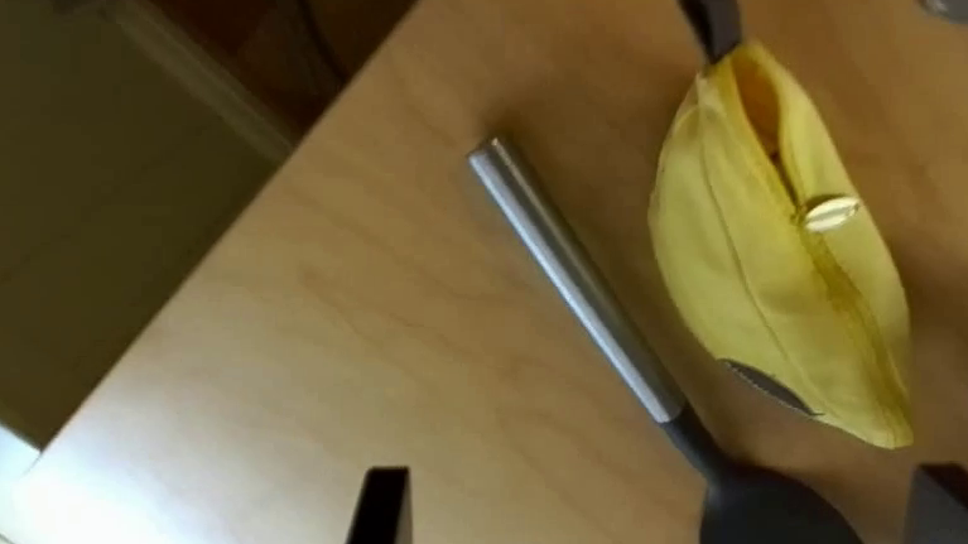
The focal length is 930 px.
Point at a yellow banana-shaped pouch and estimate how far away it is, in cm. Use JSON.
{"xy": [767, 242], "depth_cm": 37.6}
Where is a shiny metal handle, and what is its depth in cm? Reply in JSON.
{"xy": [504, 173], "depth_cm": 40.8}
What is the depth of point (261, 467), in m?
0.530
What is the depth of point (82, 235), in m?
0.875
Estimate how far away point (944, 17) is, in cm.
37.2
